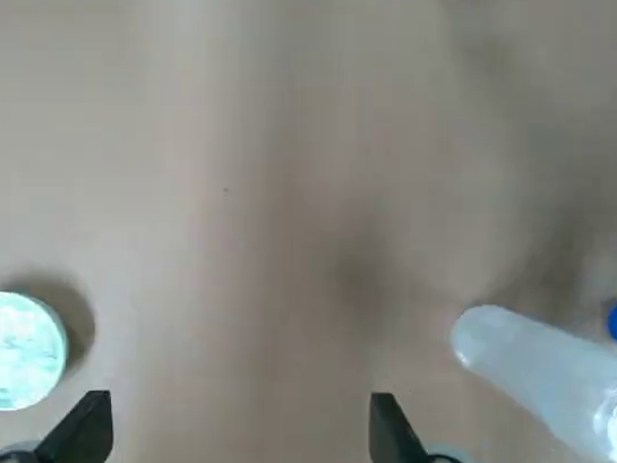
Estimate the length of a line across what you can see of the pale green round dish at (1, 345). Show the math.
Real span ≈ 13.2 cm
Edges: (3, 292), (3, 410)
Span in the image = 410 - 292 = 118 px
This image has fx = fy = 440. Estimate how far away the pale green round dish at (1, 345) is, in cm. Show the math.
Depth = focal length · real span / span in the image = 440 · 13.2 / 118 = 49.2 cm
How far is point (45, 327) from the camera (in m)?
0.491
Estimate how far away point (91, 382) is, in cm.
54.1
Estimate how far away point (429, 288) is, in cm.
54.2
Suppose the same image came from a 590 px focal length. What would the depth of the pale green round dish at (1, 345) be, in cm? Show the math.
Depth = focal length · real span / span in the image = 590 · 13.2 / 118 = 66.0 cm
